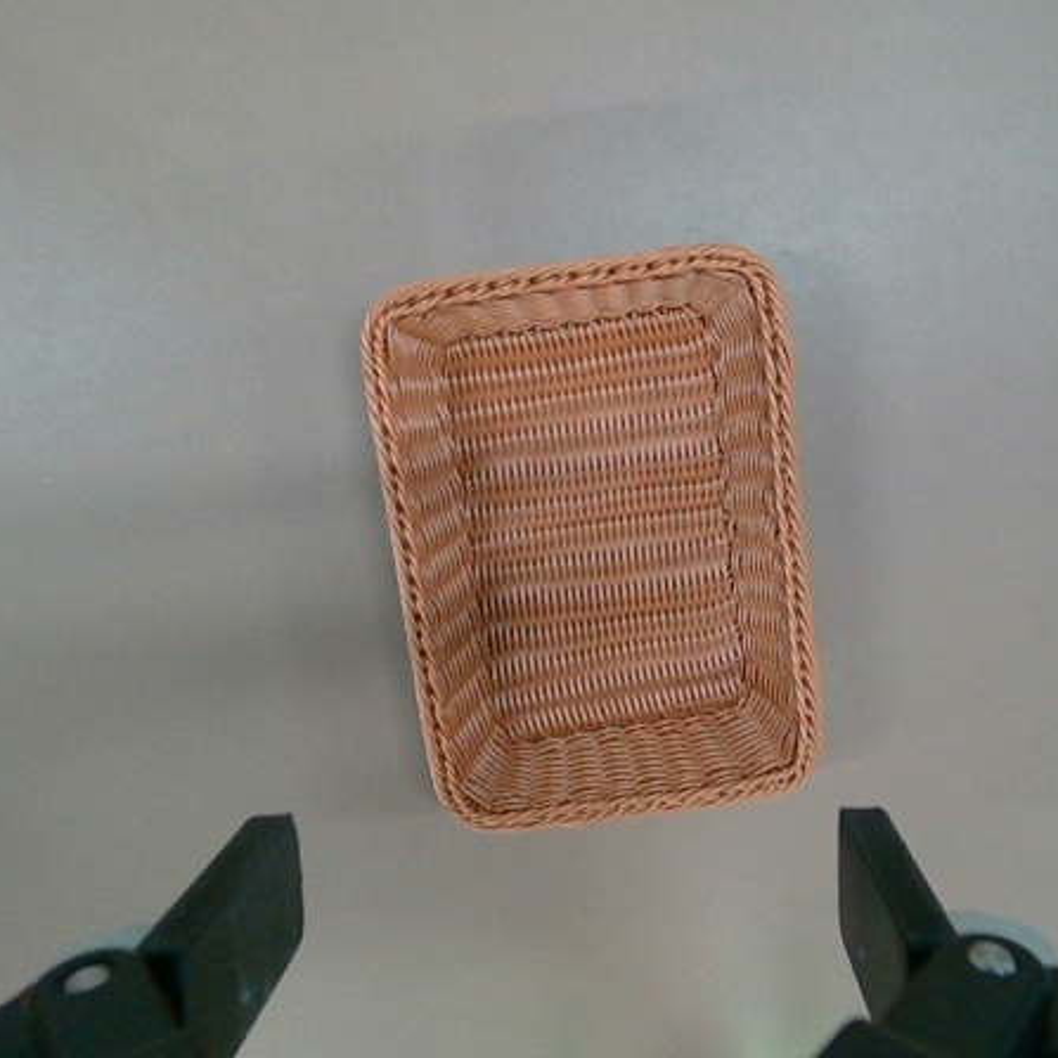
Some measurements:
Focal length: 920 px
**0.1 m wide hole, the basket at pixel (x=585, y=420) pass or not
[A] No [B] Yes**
[A]

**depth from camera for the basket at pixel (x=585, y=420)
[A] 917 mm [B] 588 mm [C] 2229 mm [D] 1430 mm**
[B]

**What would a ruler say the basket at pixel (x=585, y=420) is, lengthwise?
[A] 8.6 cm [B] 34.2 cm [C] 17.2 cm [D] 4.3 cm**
[B]

